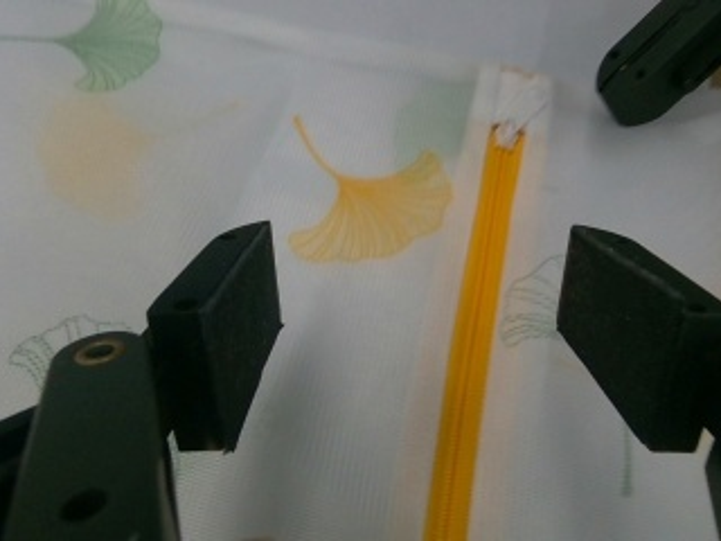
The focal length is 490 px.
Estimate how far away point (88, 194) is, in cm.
14.2
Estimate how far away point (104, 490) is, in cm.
5.0
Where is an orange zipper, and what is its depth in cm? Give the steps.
Location: (474, 336)
Edges: (454, 331), (494, 336)
Size in the image = √((494 - 454)² + (336 - 331)²) = 40 px
Actual size ≈ 1.1 cm
Depth = focal length × actual size / size in the image = 490 × 1.1 / 40 = 13.5 cm
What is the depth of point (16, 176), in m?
0.144
